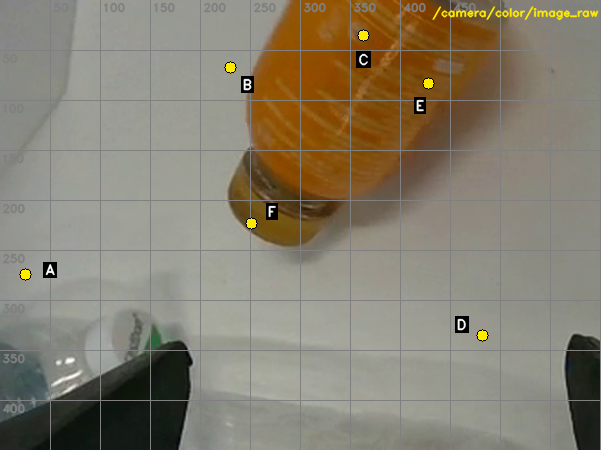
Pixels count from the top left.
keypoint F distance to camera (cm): 26.7
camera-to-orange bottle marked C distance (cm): 20.5
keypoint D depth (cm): 24.5
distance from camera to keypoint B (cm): 32.9
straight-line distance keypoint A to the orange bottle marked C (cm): 28.2
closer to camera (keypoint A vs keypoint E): keypoint E
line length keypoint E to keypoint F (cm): 9.1
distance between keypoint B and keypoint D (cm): 17.1
